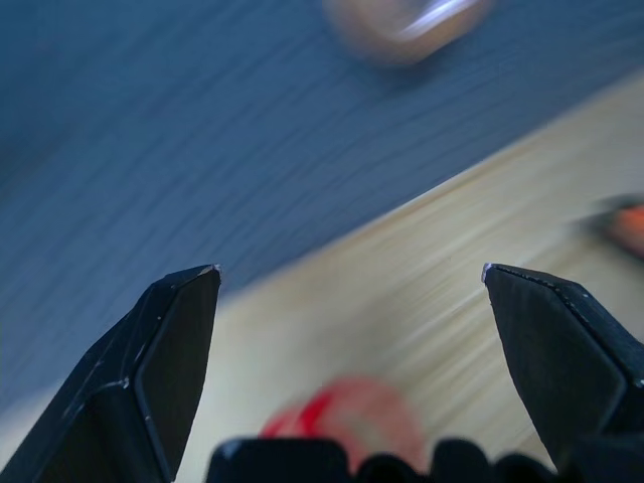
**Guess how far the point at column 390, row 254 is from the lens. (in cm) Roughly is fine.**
About 30 cm from the camera.

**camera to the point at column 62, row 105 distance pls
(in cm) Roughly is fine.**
The depth is 16 cm.

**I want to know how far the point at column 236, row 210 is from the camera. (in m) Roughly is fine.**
I'd estimate 0.24 m.

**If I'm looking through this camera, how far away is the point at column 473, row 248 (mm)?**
296 mm.

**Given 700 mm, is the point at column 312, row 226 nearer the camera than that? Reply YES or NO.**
YES

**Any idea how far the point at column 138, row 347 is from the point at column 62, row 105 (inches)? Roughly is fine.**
approx 5 in

